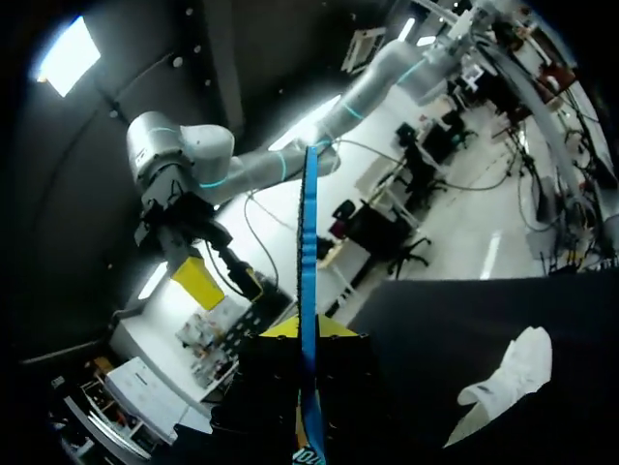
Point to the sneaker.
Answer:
(514, 373)

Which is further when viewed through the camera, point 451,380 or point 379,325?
point 379,325

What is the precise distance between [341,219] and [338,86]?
10.637 ft

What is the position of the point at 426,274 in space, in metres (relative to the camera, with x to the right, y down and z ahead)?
(1.165, 0.368, 1.821)

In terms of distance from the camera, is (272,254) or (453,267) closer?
(453,267)

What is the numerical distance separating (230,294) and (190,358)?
60.81 inches

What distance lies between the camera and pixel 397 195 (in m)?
3.58

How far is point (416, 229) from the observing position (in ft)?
8.94

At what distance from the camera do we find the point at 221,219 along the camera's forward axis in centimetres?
306.7

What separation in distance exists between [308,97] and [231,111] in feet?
5.91

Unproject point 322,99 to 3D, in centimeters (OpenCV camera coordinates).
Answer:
(21.8, -267.8, 328.1)

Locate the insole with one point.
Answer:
(307, 243)

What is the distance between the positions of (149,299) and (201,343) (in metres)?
1.26

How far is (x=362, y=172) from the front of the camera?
3.54 meters

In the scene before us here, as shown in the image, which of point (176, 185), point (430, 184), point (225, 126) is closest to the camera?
point (176, 185)

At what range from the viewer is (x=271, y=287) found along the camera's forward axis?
2600mm

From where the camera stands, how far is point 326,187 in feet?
11.13

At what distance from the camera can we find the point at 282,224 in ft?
10.16

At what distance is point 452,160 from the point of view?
10.146 feet
